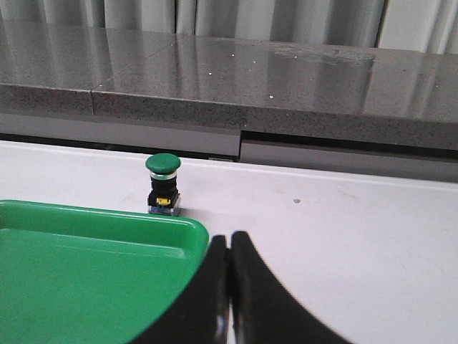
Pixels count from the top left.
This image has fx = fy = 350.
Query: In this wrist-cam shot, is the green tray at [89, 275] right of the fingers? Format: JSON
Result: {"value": false}
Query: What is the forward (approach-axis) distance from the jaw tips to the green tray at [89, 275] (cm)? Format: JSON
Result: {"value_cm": 17.8}
